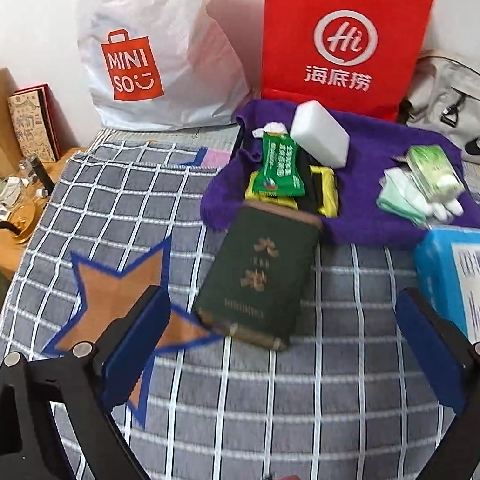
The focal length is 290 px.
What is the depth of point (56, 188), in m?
0.308
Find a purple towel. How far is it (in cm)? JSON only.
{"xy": [376, 141], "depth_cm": 43.4}
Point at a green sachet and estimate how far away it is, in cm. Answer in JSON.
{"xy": [278, 179], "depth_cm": 31.8}
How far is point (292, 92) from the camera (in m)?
0.415
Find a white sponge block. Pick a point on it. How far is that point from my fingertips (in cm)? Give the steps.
Where the fingertips would meet: pixel (282, 284), depth ≈ 13.1 cm
White sponge block: pixel (317, 132), depth ≈ 31.8 cm
Forward = object depth − fingertip depth = 31.8 − 13.1 = 18.7 cm
Right of the fingertips ≈ 3.9 cm
Down from the fingertips ≈ -12.2 cm
Distance = √(forward² + right² + down²) = √(18.7² + 3.9² + (-12.2)²) = 22.7 cm
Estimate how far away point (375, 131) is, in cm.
42.9
